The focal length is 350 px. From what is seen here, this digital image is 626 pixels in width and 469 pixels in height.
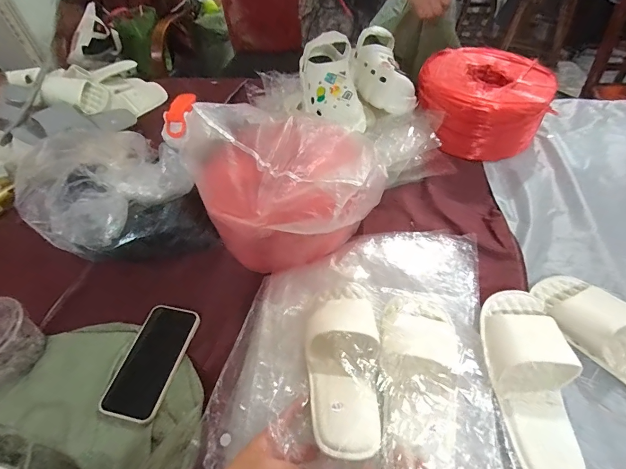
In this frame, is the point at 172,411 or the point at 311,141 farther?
the point at 311,141

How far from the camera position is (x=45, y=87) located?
83.1 centimetres

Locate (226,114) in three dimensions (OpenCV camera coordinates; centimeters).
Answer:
(-13.9, -19.4, 57.4)

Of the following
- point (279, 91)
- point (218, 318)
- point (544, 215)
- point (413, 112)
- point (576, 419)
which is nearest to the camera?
point (576, 419)

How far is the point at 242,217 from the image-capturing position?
52.3 centimetres

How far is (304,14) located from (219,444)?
3.738ft

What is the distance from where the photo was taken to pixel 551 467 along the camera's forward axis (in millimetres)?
394

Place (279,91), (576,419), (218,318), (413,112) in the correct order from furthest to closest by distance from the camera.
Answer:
(279,91) > (413,112) > (218,318) > (576,419)

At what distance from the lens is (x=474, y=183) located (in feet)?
2.30

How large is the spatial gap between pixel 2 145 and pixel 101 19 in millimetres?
990

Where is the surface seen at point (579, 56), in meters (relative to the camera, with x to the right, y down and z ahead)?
(1.423, -0.947, 1.891)

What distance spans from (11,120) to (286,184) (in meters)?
0.69

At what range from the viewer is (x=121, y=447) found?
0.45 metres

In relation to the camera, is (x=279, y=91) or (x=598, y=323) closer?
(x=598, y=323)

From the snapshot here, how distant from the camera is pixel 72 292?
0.59m

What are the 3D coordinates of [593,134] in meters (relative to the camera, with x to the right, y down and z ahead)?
(0.586, -0.210, 0.742)

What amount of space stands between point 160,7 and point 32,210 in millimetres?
1326

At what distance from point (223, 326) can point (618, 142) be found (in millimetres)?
845

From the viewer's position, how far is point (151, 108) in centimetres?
99.2

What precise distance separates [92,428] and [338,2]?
3.732ft

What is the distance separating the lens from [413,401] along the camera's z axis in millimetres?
378

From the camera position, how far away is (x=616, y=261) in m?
0.56
